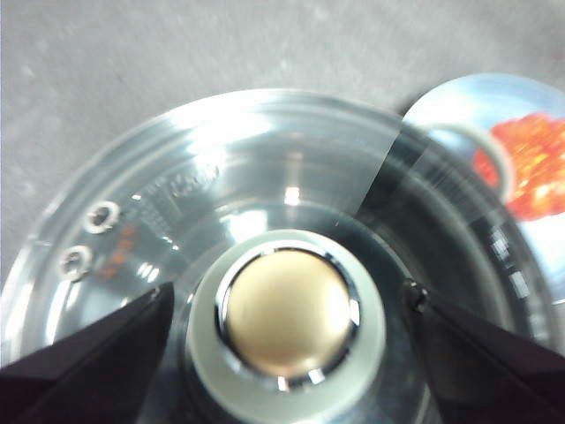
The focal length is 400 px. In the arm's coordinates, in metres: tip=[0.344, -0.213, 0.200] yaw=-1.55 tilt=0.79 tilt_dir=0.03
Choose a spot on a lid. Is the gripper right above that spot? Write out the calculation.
Lid: pixel (124, 231)
Going straight down, the gripper lands at: (289, 293)
Gap right in the image ≈ -0.086 m
Gap up in the image ≈ 0.048 m
Image right, in the arm's axes = (cos(yaw), sin(yaw)) = (cos(-1.55), sin(-1.55)) = (0.021, -1.000)
Image up, in the arm's axes = (-sin(yaw), cos(yaw)) = (1.000, 0.021)
Move = gap right × image right + gap up × image up = -0.086 × (0.021, -1.000) + 0.048 × (1.000, 0.021) = (0.046, 0.087) m
New position = tip + move = (0.344, -0.213) + (0.046, 0.087) = (0.390, -0.126) m
Distance to move = √(0.046² + 0.087²) = 0.098 m
Lined up (within 0.02 m)? 0.098 ≥ 0.02, so no
